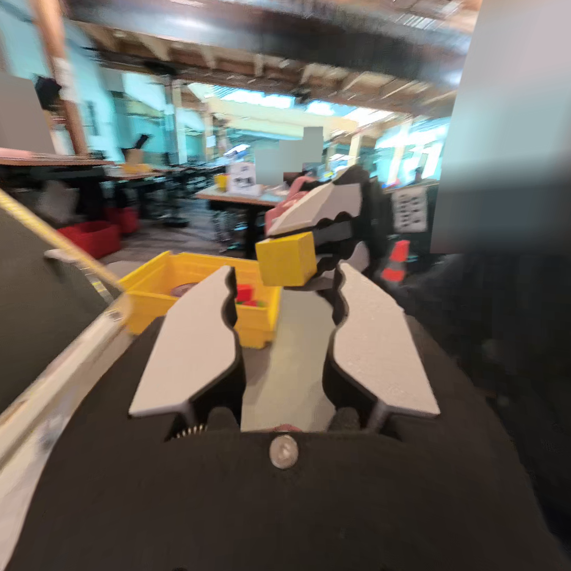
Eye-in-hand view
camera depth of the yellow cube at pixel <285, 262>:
12.7 cm
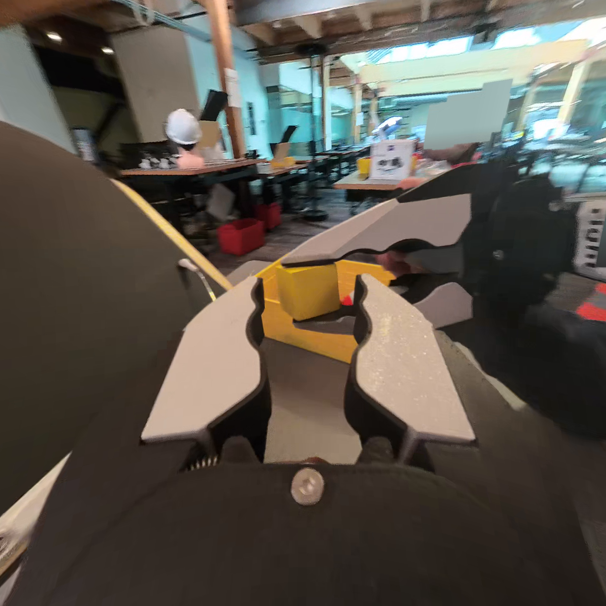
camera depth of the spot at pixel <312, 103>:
333.9 cm
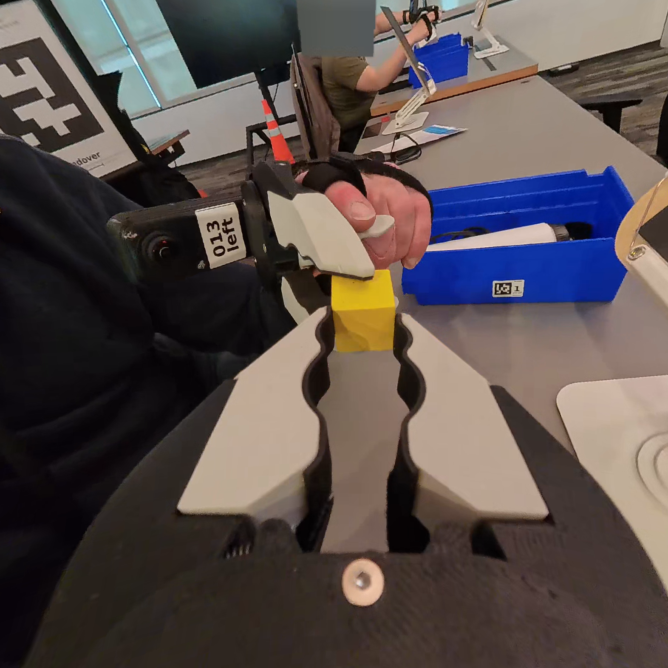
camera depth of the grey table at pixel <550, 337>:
42.1 cm
